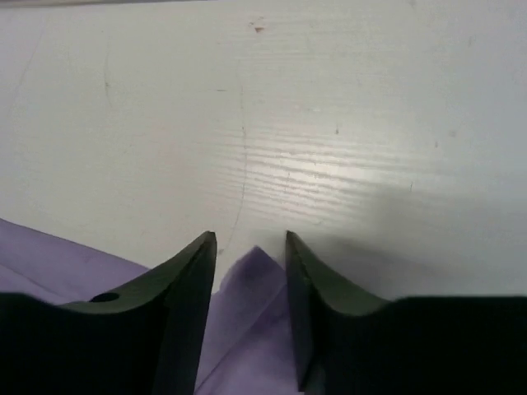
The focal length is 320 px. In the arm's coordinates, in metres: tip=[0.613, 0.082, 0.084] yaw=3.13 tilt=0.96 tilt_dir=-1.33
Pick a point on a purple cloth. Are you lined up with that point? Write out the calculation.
Purple cloth: pixel (248, 343)
Spot straight below the gripper: (289, 230)
Offset right in the image ≈ -0.024 m
Offset up in the image ≈ -0.074 m
Image right, in the arm's axes = (cos(yaw), sin(yaw)) = (cos(3.13), sin(3.13)) = (-1.000, 0.012)
Image up, in the arm's axes = (-sin(yaw), cos(yaw)) = (-0.012, -1.000)
Move = offset right × image right + offset up × image up = -0.024 × (-1.000, 0.012) + (-0.074) × (-0.012, -1.000) = (0.025, 0.074) m
Target = tip + move = (0.613, 0.082) + (0.025, 0.074) = (0.638, 0.156) m
Distance to move = √(0.025² + 0.074²) = 0.078 m
Lined up (within 0.02 m)? 0.078 ≥ 0.02, so no
